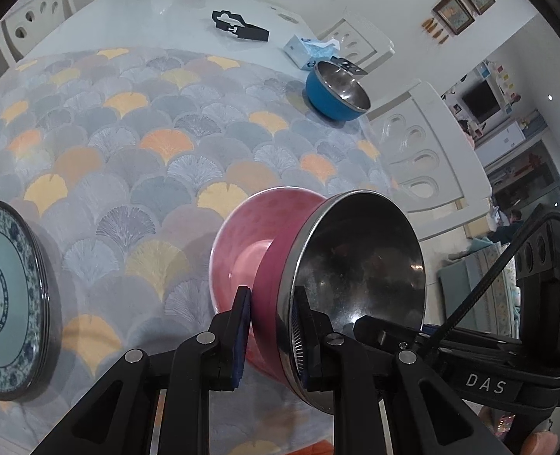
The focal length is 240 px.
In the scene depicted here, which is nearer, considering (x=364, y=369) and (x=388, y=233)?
(x=364, y=369)

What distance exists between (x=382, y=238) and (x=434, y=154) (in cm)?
38.4

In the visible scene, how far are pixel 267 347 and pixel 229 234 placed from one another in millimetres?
103

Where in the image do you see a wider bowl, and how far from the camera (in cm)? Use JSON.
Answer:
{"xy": [242, 241], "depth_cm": 19.2}

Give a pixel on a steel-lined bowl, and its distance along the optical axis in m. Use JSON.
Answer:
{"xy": [355, 283], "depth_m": 0.168}

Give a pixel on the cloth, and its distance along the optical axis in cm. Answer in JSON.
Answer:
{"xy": [126, 148], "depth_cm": 19.8}

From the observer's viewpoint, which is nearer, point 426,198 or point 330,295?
point 330,295

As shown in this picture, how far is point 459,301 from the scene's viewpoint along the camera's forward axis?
1407mm

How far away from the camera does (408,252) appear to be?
0.151 m

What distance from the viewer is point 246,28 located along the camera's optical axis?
0.384 metres

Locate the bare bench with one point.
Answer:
(149, 16)

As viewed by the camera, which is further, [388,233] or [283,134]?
[283,134]

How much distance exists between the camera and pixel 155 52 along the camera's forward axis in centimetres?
26.3

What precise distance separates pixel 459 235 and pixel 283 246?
2.951 m

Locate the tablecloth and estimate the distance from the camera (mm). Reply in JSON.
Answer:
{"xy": [149, 136], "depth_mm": 215}

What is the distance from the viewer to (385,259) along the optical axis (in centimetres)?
16.0

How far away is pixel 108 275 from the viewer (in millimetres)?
154

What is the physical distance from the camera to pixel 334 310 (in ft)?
0.537

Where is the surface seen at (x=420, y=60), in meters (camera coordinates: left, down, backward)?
(-0.799, -0.937, -0.917)

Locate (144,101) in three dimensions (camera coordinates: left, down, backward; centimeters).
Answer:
(16.4, -15.6, -22.7)

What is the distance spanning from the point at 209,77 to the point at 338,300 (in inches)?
13.12

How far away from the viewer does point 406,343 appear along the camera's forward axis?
10.8 cm

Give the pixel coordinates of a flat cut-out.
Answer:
(240, 25)
